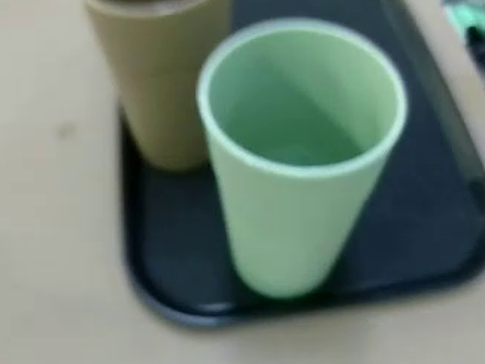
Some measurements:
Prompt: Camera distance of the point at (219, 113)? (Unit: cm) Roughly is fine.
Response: I'd estimate 25 cm.

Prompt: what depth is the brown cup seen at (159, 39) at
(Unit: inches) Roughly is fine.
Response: It's 11 in away.

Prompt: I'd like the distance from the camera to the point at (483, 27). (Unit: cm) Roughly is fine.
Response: That's 67 cm.

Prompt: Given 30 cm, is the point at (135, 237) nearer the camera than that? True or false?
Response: False

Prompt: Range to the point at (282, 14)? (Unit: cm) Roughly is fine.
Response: The depth is 48 cm.

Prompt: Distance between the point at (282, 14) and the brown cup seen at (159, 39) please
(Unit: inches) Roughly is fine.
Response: Looks like 9 in.

